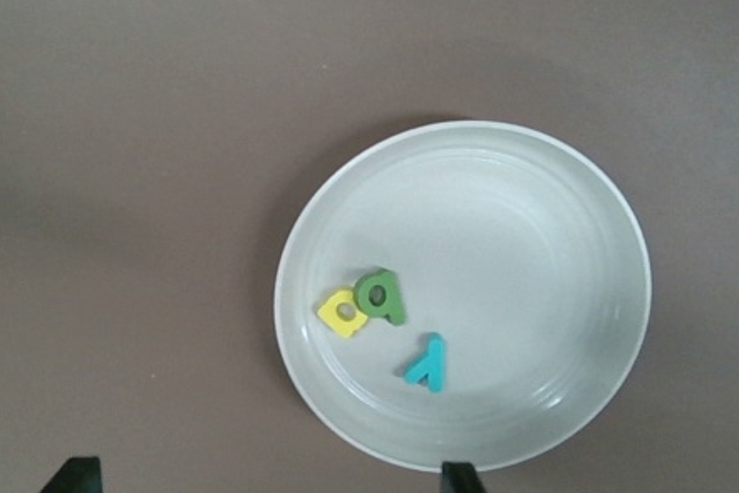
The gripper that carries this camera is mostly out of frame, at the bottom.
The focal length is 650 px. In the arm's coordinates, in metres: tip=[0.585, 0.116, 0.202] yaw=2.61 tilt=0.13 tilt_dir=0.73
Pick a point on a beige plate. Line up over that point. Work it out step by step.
Beige plate: at (516, 228)
Where the gripper would land: (309, 271)
Error right in the picture ≈ 0.113 m
Error up in the picture ≈ 0.021 m
Picture right, in the arm's axes = (cos(yaw), sin(yaw)) = (cos(2.61), sin(2.61)) = (-0.862, 0.507)
Picture up, in the arm's axes = (-sin(yaw), cos(yaw)) = (-0.507, -0.862)
Move = error right × picture right + error up × picture up = 0.113 × (-0.862, 0.507) + 0.021 × (-0.507, -0.862) = (-0.108, 0.039) m
Target = tip + move = (0.585, 0.116) + (-0.108, 0.039) = (0.477, 0.155) m
Distance to move = √((-0.108)² + 0.039²) = 0.115 m
Already lined up (within 0.02 m)? 0.115 ≥ 0.02, so no
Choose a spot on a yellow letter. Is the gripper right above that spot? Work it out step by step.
Yellow letter: at (344, 314)
Where the gripper would land: (309, 271)
Error right in the picture ≈ 0.019 m
Error up in the picture ≈ -0.028 m
Picture right, in the arm's axes = (cos(yaw), sin(yaw)) = (cos(2.61), sin(2.61)) = (-0.862, 0.507)
Picture up, in the arm's axes = (-sin(yaw), cos(yaw)) = (-0.507, -0.862)
Move = error right × picture right + error up × picture up = 0.019 × (-0.862, 0.507) + (-0.028) × (-0.507, -0.862) = (-0.002, 0.034) m
Target = tip + move = (0.585, 0.116) + (-0.002, 0.034) = (0.583, 0.150) m
Distance to move = √((-0.002)² + 0.034²) = 0.034 m
Lined up (within 0.02 m)? 0.034 ≥ 0.02, so no
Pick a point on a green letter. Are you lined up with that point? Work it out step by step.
Green letter: at (379, 295)
Where the gripper would land: (309, 271)
Error right in the picture ≈ 0.038 m
Error up in the picture ≈ -0.016 m
Picture right, in the arm's axes = (cos(yaw), sin(yaw)) = (cos(2.61), sin(2.61)) = (-0.862, 0.507)
Picture up, in the arm's axes = (-sin(yaw), cos(yaw)) = (-0.507, -0.862)
Move = error right × picture right + error up × picture up = 0.038 × (-0.862, 0.507) + (-0.016) × (-0.507, -0.862) = (-0.025, 0.033) m
Target = tip + move = (0.585, 0.116) + (-0.025, 0.033) = (0.560, 0.149) m
Distance to move = √((-0.025)² + 0.033²) = 0.041 m
Lined up (within 0.02 m)? 0.041 ≥ 0.02, so no
